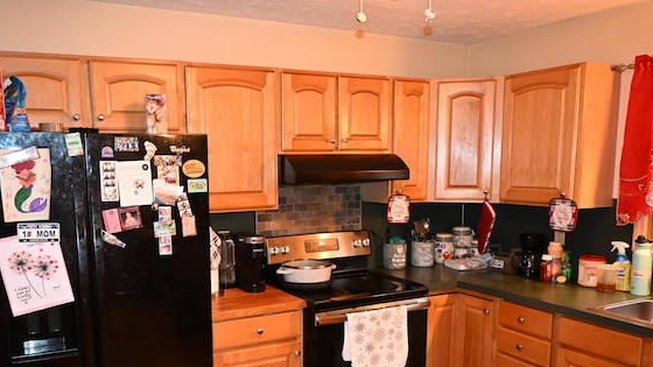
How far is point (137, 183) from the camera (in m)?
2.25
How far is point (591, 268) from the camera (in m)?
2.98
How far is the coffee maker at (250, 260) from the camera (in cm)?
293.2
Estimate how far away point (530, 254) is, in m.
3.27
